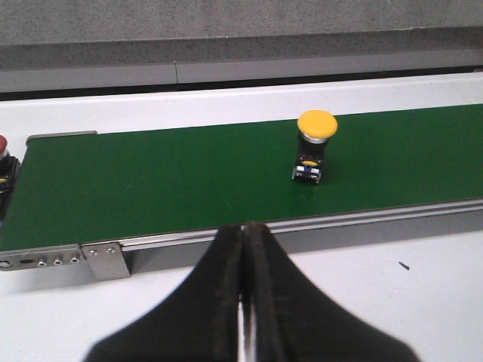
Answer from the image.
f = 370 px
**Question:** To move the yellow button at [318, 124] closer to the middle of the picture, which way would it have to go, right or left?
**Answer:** Left.

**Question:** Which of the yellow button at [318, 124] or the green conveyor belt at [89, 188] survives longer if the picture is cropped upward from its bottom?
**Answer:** The yellow button.

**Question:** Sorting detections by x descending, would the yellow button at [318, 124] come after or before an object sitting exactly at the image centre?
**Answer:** Before.

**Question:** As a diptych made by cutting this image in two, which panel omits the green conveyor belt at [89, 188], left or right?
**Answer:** Right.

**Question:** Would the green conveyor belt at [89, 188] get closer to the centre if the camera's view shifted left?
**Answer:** Yes.

